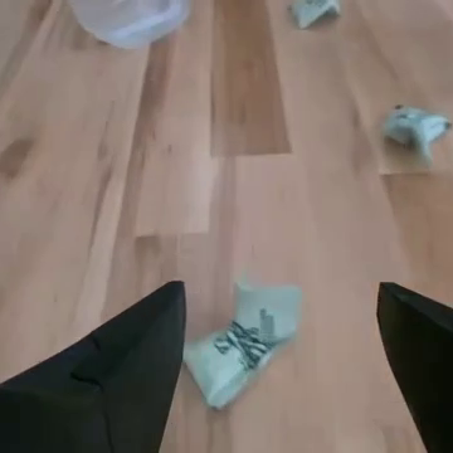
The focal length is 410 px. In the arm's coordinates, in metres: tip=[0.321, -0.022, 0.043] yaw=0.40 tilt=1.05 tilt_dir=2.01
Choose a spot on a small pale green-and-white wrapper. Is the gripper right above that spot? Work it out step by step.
Small pale green-and-white wrapper: at (225, 359)
Spot straight below the gripper: (286, 371)
Offset right in the picture ≈ -0.022 m
Offset up in the picture ≈ 0.003 m
Picture right, in the arm's axes = (cos(yaw), sin(yaw)) = (cos(0.40), sin(0.40)) = (0.921, 0.389)
Picture up, in the arm's axes = (-sin(yaw), cos(yaw)) = (-0.389, 0.921)
Move = offset right · picture right + offset up · picture up = -0.022 · (0.921, 0.389) + 0.003 · (-0.389, 0.921) = (-0.021, -0.006) m
Goal = tip + move = (0.321, -0.022) + (-0.021, -0.006) = (0.300, -0.028) m
Length of the move = √((-0.021)² + (-0.006)²) = 0.022 m
Lined up (within 0.02 m)? 0.022 ≥ 0.02, so no
